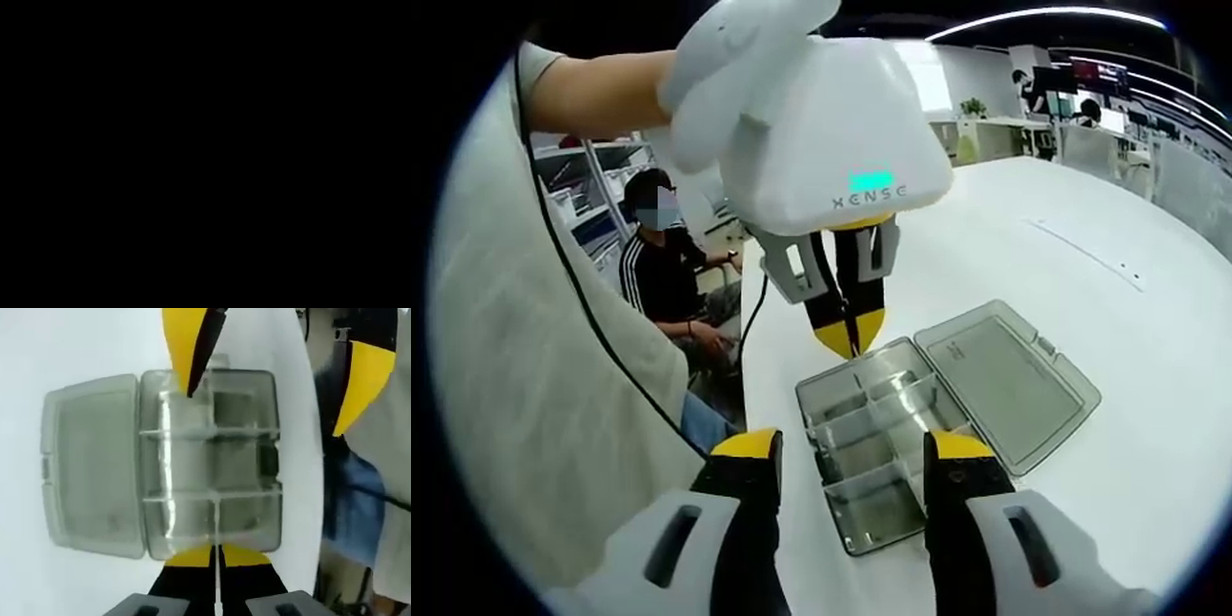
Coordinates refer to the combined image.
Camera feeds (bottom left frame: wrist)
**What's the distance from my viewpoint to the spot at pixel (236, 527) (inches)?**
8.2 inches.

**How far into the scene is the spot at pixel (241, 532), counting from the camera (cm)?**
I'd estimate 20.6 centimetres.

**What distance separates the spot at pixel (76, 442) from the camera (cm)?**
About 18.0 centimetres from the camera.

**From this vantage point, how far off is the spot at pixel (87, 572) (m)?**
It's roughly 0.194 metres from the lens.

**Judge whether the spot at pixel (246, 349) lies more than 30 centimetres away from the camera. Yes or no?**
no

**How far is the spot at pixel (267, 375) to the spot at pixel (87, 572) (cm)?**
roughly 29.8 centimetres

